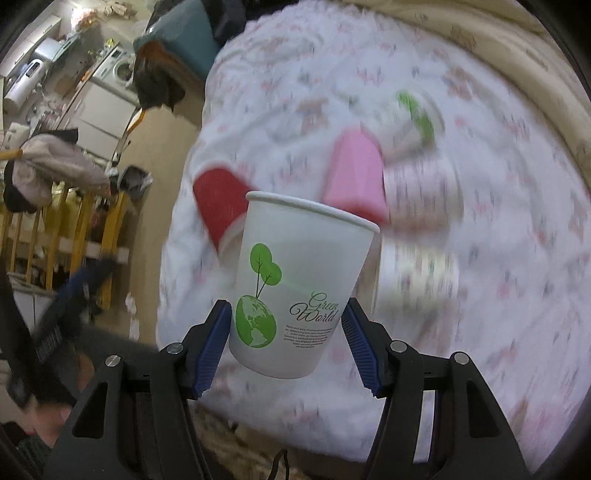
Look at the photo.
so where's the cartoon-print cup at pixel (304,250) relative to the camera? x, y, z please, in mm, axes x forward, y left, z up. -> (84, -7, -2)
